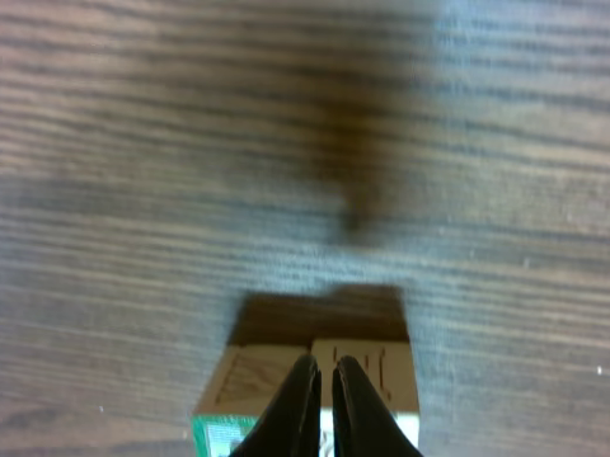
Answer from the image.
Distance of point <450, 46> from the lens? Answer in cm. 9.6cm
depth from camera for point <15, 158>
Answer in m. 0.123m
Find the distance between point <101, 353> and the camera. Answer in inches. 5.8in
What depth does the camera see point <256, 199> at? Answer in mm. 117mm
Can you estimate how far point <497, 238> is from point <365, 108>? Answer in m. 0.051m
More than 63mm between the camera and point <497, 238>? Yes
